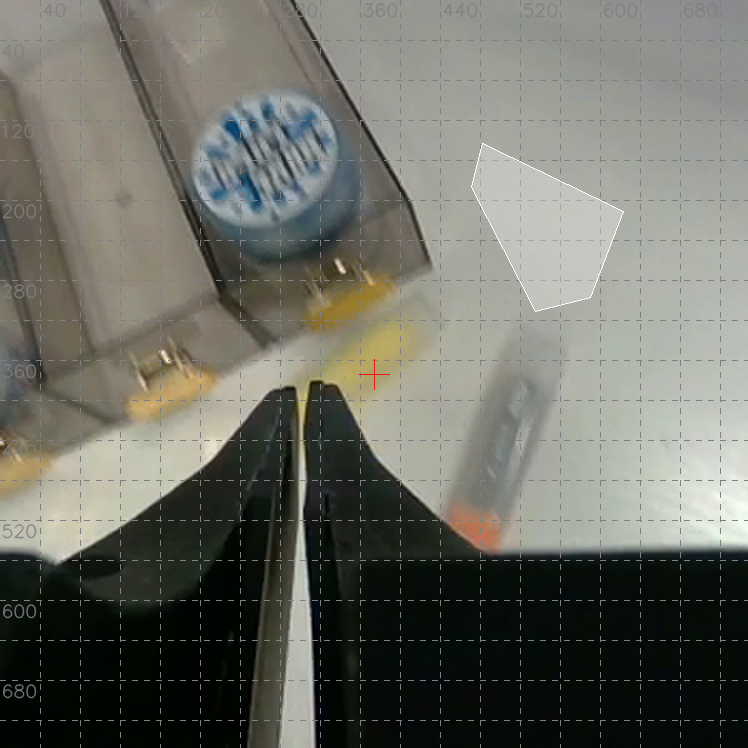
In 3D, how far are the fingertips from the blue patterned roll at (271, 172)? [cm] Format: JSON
{"result_cm": 18.7}
